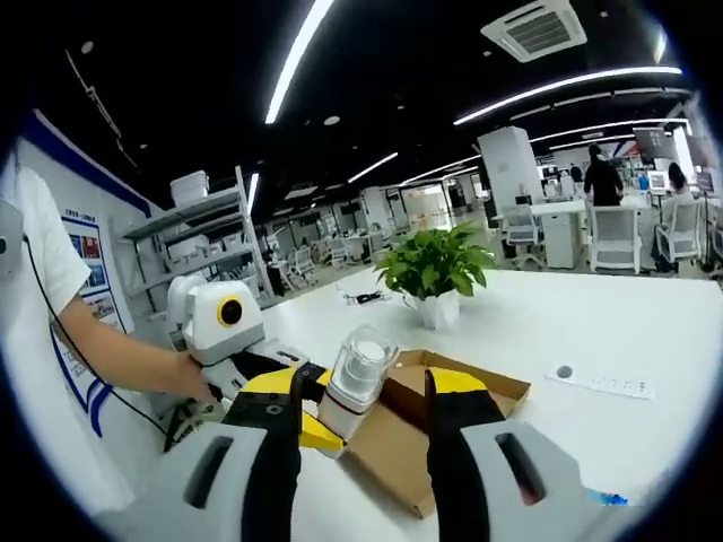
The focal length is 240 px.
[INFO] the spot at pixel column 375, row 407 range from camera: 47cm.
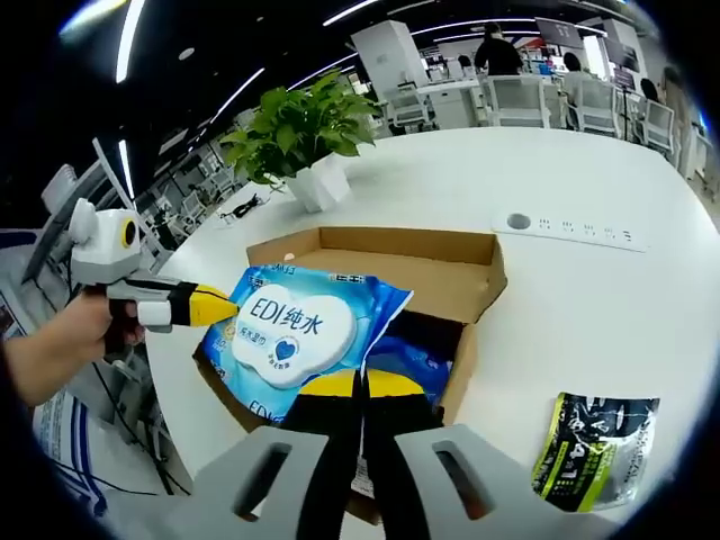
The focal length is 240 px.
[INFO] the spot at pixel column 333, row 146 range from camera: 48cm.
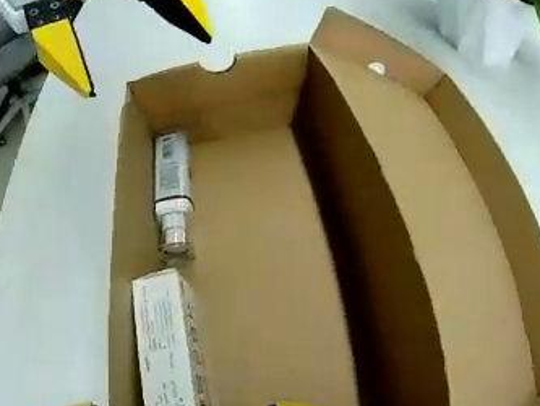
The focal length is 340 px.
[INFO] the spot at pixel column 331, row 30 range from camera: 26cm.
